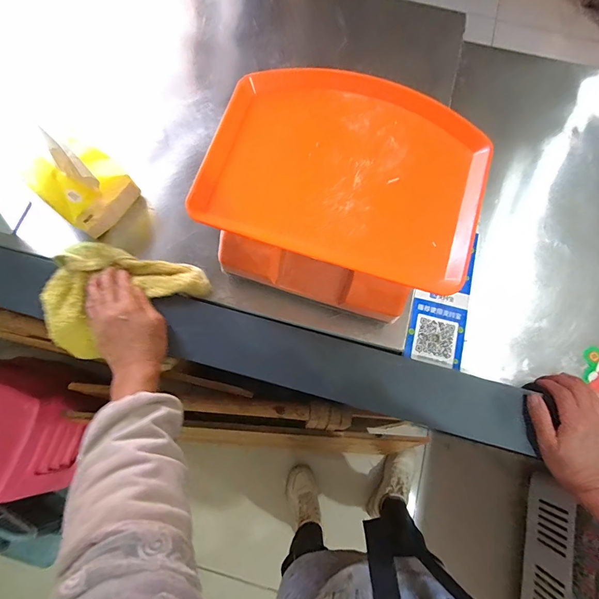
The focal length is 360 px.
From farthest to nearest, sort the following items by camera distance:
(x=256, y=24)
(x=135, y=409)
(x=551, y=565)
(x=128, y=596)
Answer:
(x=551, y=565), (x=256, y=24), (x=135, y=409), (x=128, y=596)

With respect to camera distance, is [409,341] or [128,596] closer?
[128,596]

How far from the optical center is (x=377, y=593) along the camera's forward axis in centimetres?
40.5

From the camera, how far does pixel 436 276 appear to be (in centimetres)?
36.2

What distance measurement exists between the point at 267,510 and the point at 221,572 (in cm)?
18.6

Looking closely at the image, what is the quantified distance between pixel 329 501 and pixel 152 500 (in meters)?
0.951

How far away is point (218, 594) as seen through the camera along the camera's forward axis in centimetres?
94.2

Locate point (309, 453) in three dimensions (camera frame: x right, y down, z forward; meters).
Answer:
(0.030, 0.482, 1.126)

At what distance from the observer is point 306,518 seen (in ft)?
3.326

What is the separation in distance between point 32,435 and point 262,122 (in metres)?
0.789

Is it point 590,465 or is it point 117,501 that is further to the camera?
point 590,465

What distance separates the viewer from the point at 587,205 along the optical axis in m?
0.554

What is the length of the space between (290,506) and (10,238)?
0.981 meters

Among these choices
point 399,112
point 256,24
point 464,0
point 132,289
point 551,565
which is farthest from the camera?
point 464,0

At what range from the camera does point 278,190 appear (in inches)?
15.73

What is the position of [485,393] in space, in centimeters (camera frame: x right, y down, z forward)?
(23.9, 12.0, 46.2)

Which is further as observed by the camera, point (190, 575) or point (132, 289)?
point (132, 289)

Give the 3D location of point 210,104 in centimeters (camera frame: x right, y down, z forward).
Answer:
(-13.8, -30.4, 55.9)

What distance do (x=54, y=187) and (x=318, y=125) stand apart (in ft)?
1.110

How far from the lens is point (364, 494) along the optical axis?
1149 millimetres

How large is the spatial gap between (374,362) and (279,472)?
0.806 metres

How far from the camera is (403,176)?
0.404 m

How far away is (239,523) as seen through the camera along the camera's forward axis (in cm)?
104.4
